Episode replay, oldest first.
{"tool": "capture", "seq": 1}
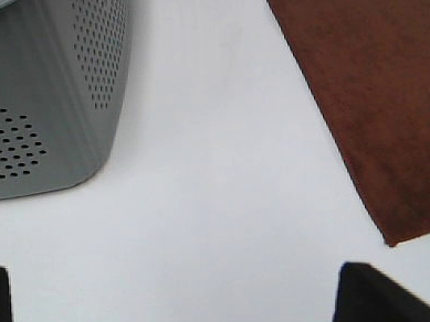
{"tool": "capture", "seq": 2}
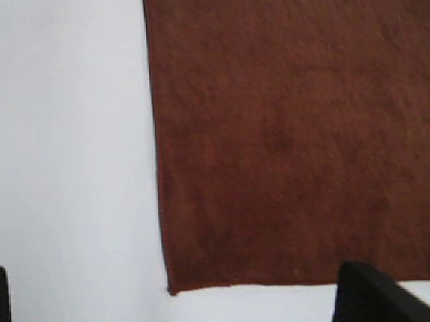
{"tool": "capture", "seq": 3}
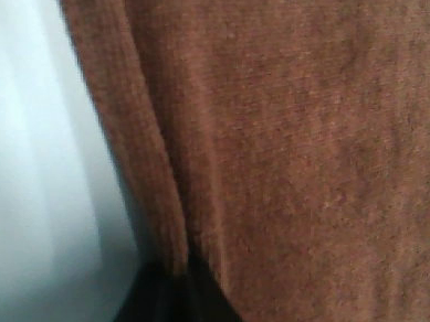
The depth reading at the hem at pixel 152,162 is 112 mm.
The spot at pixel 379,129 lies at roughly 170 mm from the camera.
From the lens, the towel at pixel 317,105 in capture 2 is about 452 mm away.
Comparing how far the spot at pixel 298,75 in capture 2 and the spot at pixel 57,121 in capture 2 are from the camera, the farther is the spot at pixel 298,75 in capture 2.
